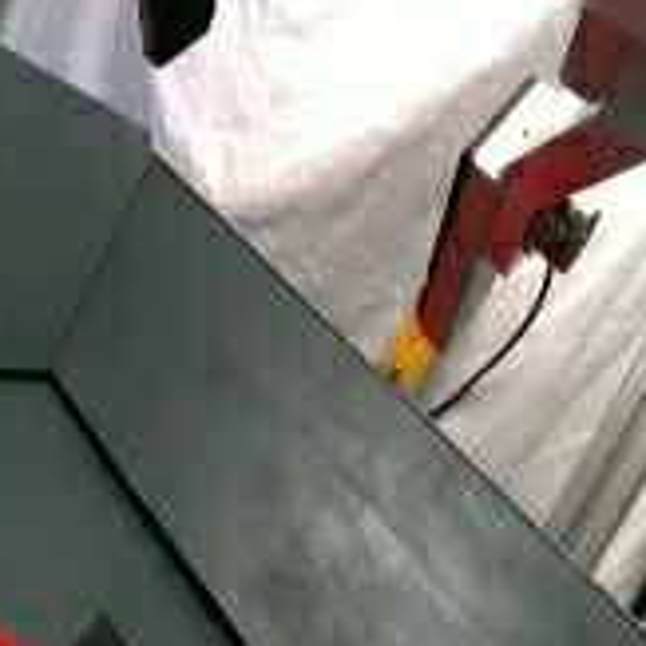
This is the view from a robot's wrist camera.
<question>Which one's further back, the spot at [108, 219] or the red stand at [517, 208]? Format: JSON</question>
<answer>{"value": "spot at [108, 219]"}</answer>
<question>How far from the camera would you say the spot at [394, 544] is, in centimeters? Format: JSON</question>
<answer>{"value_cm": 46.2}</answer>
<question>I need to know which is nearer the camera, the spot at [29, 342] or the spot at [243, 299]. Format: JSON</question>
<answer>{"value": "spot at [29, 342]"}</answer>
<question>Give me the depth of the spot at [41, 176]. Use centimeters. Format: JSON</question>
<answer>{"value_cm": 50.5}</answer>
<question>Where along the depth axis is the spot at [231, 287], counting from the camera, in centimeters? Format: JSON</question>
<answer>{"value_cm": 56.5}</answer>
